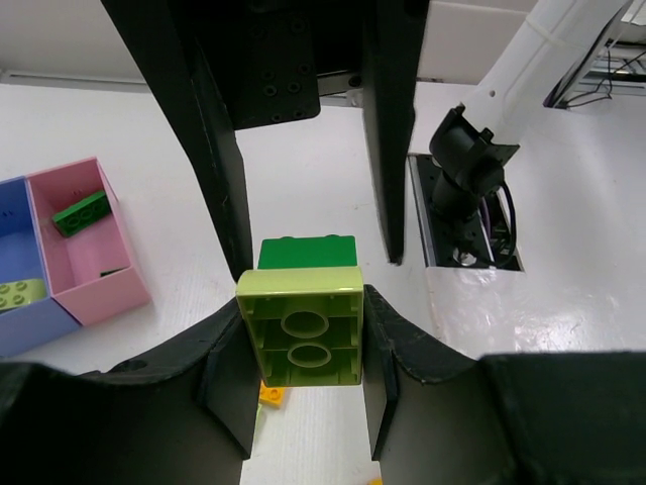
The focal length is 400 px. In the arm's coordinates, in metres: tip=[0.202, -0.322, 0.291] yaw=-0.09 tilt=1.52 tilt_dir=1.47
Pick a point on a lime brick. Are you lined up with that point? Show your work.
Lime brick: at (300, 328)
Spot straight below the gripper: (310, 291)
Offset right in the image ≈ -0.003 m
Offset up in the image ≈ -0.024 m
Image right, in the arm's axes = (cos(yaw), sin(yaw)) = (cos(-0.09), sin(-0.09)) = (0.996, -0.090)
Image up, in the arm's axes = (-sin(yaw), cos(yaw)) = (0.090, 0.996)
Move = offset right × image right + offset up × image up = -0.003 × (0.996, -0.090) + (-0.024) × (0.090, 0.996) = (-0.005, -0.024) m
Goal = tip + move = (0.202, -0.322) + (-0.005, -0.024) = (0.197, -0.346) m
Length of the move = √((-0.005)² + (-0.024)²) = 0.025 m
Lined up (within 0.02 m)? 0.025 ≥ 0.02, so no
